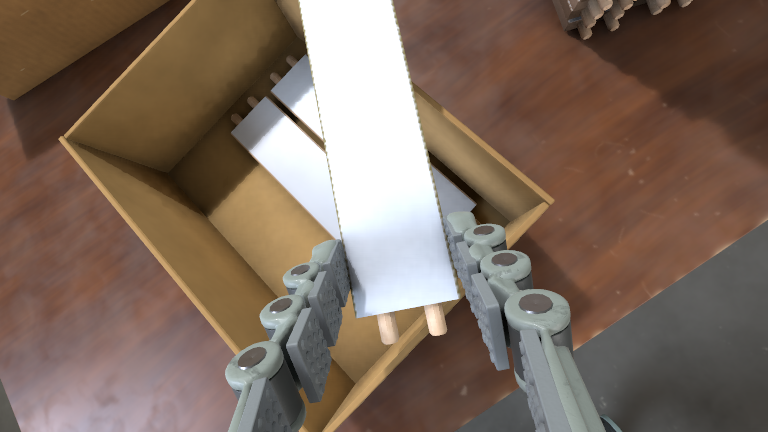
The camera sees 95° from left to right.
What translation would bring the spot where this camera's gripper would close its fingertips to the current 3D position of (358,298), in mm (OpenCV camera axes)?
(-17, 16, 12)

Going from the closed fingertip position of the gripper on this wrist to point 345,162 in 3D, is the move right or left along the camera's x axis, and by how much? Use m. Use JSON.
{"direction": "left", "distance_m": 0.024}

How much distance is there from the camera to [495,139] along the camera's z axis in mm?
302

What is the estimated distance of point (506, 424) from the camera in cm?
97.3

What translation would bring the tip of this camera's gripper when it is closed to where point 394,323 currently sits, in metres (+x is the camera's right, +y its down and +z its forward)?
(-0.001, 0.027, 0.012)

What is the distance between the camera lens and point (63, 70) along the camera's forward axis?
383 mm

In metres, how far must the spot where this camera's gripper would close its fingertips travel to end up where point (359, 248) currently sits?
0.02

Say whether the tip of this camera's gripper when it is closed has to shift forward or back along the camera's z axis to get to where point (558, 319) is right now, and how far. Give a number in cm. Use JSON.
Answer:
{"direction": "back", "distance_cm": 6.7}

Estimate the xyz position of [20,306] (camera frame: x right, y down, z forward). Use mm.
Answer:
(-359, 89, 350)

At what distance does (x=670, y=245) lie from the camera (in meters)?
0.27

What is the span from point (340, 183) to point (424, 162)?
4.1 centimetres

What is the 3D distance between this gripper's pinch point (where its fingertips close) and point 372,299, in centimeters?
2.2

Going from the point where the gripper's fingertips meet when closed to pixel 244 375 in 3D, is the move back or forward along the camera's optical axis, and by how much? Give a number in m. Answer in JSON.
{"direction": "back", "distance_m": 0.059}

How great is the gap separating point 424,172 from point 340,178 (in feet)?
0.13

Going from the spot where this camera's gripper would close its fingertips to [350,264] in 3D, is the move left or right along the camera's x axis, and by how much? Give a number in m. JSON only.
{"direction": "left", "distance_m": 0.021}

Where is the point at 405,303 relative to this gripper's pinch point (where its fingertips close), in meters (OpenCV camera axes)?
(0.004, 0.017, 0.009)

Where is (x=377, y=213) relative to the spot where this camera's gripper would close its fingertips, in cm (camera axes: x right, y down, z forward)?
(-0.8, -2.3, 1.6)

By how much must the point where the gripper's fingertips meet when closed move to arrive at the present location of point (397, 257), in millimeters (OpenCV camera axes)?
(1, -3, 12)

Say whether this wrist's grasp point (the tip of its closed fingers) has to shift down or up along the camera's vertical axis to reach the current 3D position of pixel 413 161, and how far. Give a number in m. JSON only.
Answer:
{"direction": "up", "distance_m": 0.047}

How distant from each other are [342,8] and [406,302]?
0.491 feet
